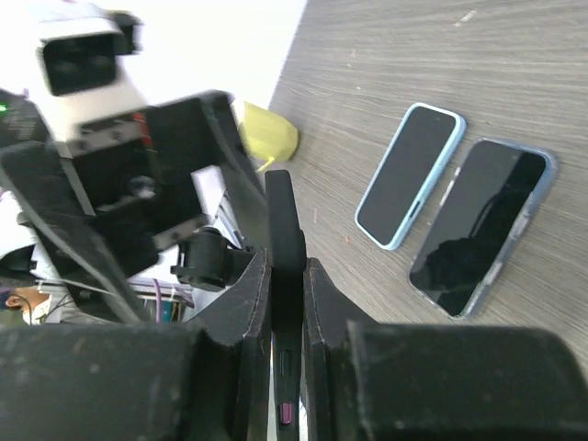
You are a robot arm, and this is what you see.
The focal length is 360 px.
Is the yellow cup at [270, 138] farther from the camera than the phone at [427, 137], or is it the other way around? The yellow cup, I'd say.
